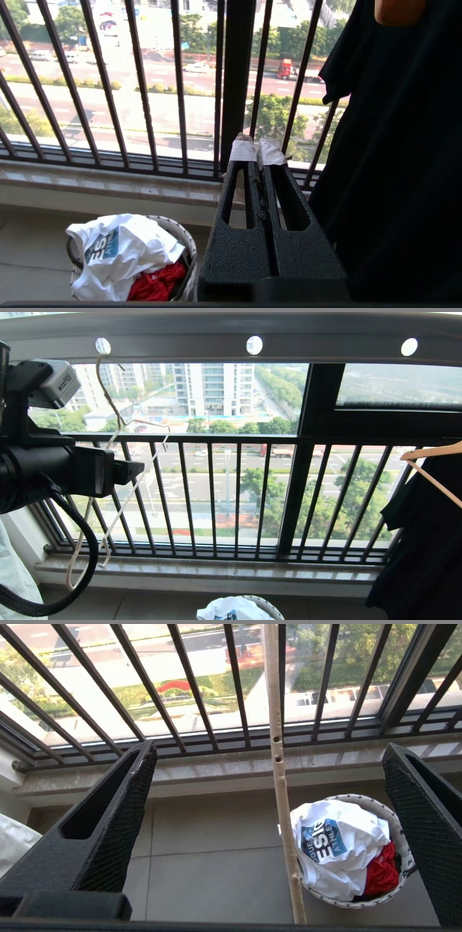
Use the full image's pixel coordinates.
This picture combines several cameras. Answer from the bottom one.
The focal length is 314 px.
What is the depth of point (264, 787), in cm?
134.6
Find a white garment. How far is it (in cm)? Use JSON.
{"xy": [343, 840], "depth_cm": 92.1}
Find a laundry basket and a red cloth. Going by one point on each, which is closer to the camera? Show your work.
Laundry basket: pixel (357, 797), depth ~ 106.2 cm
Red cloth: pixel (382, 874), depth ~ 92.8 cm
Comparison: 92.8 < 106.2
Closer to the camera: red cloth
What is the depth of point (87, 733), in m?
1.151
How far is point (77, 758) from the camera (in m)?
1.247
